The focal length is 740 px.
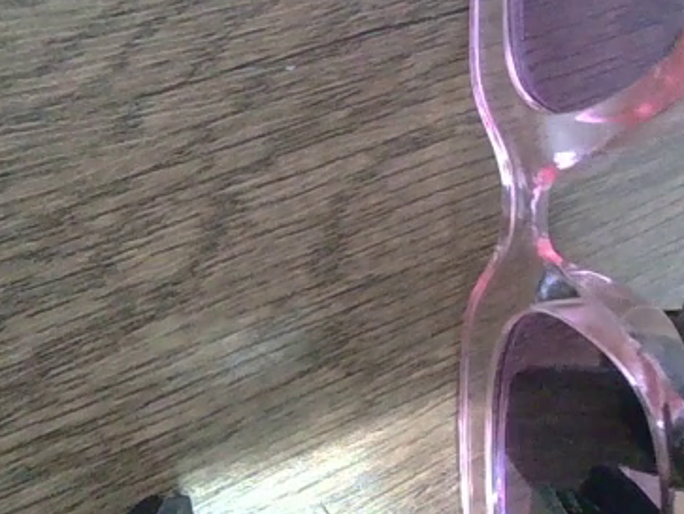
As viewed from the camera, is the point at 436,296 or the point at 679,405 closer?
the point at 679,405

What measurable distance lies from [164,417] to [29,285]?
2.4 centimetres

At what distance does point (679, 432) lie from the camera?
0.265 ft

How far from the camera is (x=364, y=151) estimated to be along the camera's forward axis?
0.329 feet

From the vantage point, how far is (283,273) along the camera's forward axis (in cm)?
9.8

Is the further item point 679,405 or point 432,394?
point 432,394

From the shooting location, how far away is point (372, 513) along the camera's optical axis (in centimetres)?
11.1

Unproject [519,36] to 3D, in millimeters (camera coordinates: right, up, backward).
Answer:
(26, 32, -108)

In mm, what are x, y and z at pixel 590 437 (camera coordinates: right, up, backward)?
(33, -24, -97)

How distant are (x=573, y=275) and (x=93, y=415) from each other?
0.250 ft

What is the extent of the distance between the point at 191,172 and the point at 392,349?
0.128 ft

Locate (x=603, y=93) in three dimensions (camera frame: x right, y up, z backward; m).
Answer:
(0.042, 0.026, -0.117)

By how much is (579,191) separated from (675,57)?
29mm

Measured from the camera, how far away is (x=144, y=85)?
8.7 cm

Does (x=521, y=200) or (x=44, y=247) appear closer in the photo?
(x=44, y=247)

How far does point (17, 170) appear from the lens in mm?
82

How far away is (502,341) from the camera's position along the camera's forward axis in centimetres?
11.6

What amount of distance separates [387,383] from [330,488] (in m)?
0.017

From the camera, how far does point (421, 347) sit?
110mm

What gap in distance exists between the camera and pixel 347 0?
96 mm

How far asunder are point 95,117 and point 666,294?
101 millimetres
